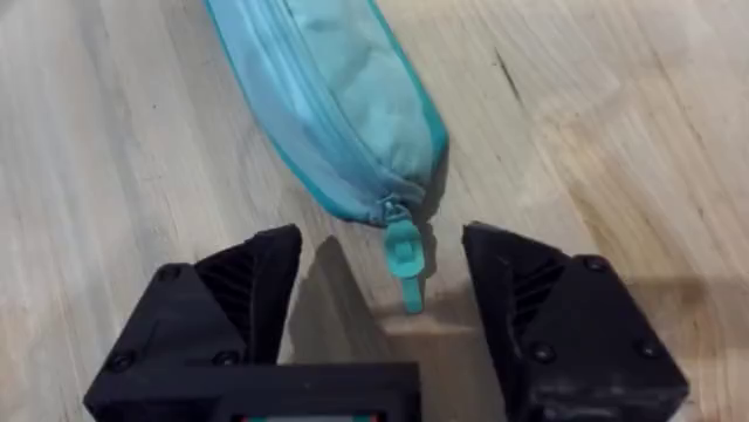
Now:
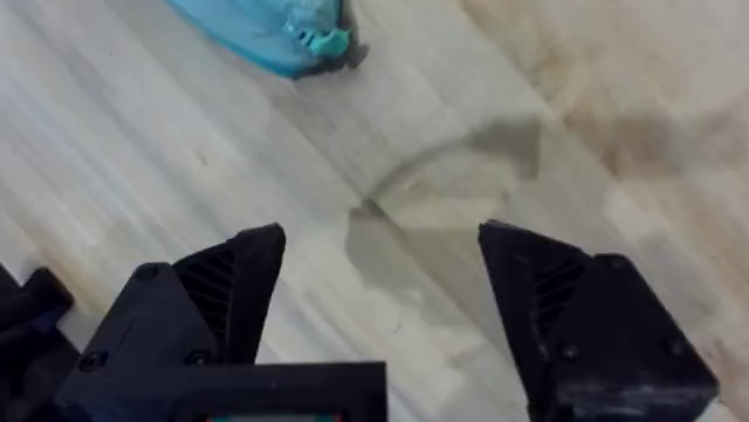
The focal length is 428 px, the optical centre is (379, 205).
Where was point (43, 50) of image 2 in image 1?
[88, 72]
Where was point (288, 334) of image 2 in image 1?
out of view
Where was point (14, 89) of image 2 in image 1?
[36, 97]
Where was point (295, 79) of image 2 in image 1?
[349, 220]
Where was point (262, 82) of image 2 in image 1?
[308, 206]
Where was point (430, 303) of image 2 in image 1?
out of view
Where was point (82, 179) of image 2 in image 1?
[52, 223]
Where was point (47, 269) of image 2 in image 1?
out of view
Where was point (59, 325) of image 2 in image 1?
out of view
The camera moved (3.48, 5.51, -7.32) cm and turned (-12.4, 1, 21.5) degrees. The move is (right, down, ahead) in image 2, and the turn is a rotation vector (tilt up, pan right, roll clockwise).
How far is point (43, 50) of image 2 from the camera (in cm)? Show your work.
In image 1: (88, 72)
Lens distortion: small
With the camera's turn undone = (88, 72) rotated by (12.4, -1, -21.5) degrees = (8, 94)
Disparity in y = 94 - 50 = 44 px
Pixels from centre = 94 - 205 = -111 px
Depth = (focal length · move down - pixels from centre · move ahead) / disparity = (428 · 5.51 - (-111) · (-7.32)) / 44 = (2358.28 - 812.52) / 44 = 1545.76 / 44 = 35.1 cm
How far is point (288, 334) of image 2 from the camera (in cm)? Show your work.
In image 1: out of view, so can't triangulate
Depth by eye ≈ 35.1 cm
